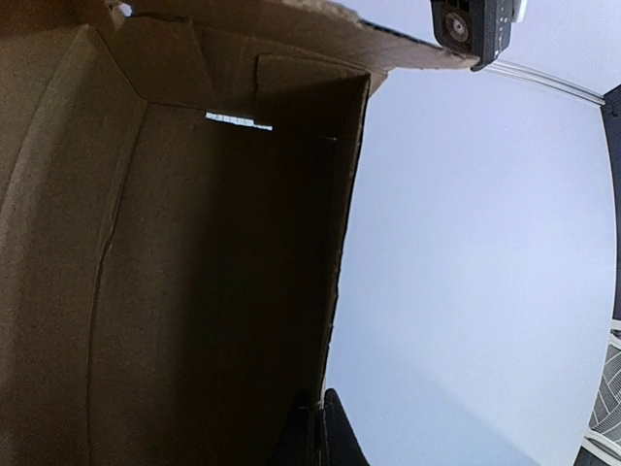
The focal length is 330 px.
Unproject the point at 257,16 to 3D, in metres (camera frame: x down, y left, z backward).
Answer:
(-0.055, 0.014, -0.072)

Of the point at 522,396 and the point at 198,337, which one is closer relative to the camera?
the point at 198,337

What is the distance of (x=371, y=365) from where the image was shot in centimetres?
67.3

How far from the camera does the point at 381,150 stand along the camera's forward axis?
71.3cm

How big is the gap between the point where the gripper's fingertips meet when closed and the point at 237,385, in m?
0.037

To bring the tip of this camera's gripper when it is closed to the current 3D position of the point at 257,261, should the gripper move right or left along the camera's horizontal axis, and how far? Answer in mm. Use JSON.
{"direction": "left", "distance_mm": 21}

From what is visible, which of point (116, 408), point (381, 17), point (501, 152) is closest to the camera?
point (116, 408)

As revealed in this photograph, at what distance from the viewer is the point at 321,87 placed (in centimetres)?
10.2

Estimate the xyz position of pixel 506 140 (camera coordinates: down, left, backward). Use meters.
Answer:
(-0.226, -0.485, -0.709)

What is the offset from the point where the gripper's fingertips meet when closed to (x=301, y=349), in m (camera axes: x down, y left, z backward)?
(-0.009, 0.005, -0.023)

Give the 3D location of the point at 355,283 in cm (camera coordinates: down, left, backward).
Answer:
(11.2, -9.2, -68.9)

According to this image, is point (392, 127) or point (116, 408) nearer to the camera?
point (116, 408)

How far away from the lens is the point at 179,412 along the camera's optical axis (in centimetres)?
11.0

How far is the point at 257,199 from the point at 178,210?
31 mm

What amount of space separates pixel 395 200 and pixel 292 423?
670 mm

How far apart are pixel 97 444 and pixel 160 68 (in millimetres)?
156

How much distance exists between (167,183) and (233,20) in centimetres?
6.9

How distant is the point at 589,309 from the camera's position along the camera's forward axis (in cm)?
66.2

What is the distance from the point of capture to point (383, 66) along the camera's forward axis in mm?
87

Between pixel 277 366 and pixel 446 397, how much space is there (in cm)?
71.9

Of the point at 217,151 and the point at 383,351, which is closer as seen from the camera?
the point at 217,151

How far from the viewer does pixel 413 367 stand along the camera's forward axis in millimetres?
670

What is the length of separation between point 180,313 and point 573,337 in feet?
3.136

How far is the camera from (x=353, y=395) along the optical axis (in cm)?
66.7

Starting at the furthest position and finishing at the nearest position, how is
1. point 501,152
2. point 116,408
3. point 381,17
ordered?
1. point 501,152
2. point 381,17
3. point 116,408

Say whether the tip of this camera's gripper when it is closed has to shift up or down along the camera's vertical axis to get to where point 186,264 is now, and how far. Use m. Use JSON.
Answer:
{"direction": "up", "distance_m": 0.040}

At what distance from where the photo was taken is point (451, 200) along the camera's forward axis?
70.0cm
